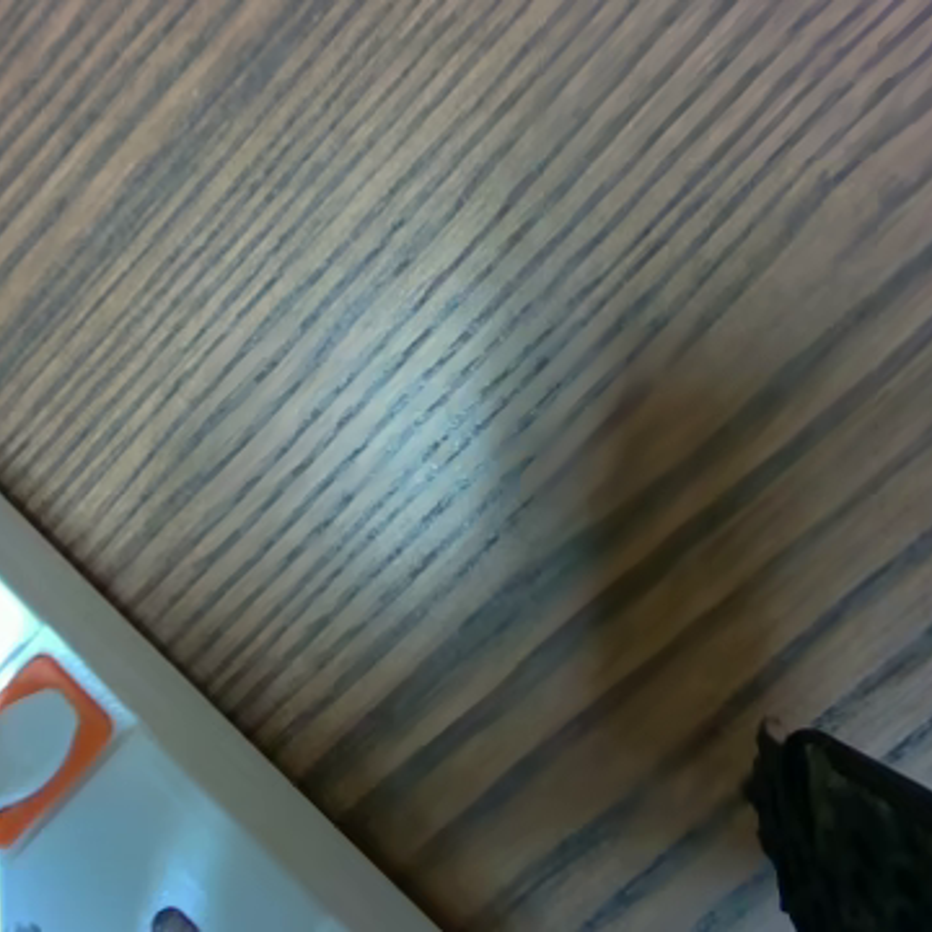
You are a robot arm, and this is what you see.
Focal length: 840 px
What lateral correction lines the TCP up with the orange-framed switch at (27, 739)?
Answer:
left: 4.6cm
